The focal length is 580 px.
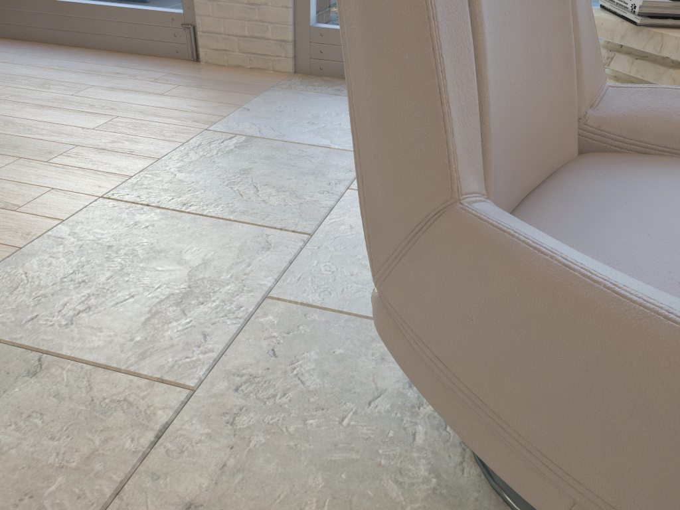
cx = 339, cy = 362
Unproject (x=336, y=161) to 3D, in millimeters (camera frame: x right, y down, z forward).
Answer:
(-13, -735, 2114)

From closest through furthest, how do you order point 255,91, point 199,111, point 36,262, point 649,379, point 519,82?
point 649,379
point 519,82
point 36,262
point 199,111
point 255,91

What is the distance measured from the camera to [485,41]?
691 mm

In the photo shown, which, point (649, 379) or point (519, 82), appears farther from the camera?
point (519, 82)

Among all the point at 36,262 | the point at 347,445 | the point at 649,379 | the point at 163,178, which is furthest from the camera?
the point at 163,178

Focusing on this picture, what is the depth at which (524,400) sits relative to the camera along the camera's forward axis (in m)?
0.60

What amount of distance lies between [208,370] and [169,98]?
195cm

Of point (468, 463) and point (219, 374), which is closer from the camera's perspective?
point (468, 463)

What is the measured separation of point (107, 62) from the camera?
3.10 meters

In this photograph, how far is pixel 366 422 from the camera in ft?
3.59

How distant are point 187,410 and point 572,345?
2.50ft

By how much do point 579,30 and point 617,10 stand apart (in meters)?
1.05

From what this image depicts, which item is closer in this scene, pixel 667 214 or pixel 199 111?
pixel 667 214

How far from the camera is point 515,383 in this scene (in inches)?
23.8

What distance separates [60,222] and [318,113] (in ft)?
4.37

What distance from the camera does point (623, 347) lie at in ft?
1.65

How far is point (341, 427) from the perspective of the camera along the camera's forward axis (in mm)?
1078

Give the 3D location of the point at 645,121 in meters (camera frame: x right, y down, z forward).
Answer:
(0.54, -0.43, 1.02)

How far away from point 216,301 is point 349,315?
12.7 inches

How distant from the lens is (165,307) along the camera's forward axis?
1.36 meters

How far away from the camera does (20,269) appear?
146 cm

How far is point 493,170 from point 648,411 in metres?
0.40

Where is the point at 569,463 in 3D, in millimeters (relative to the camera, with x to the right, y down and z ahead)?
(230, 101, 581)
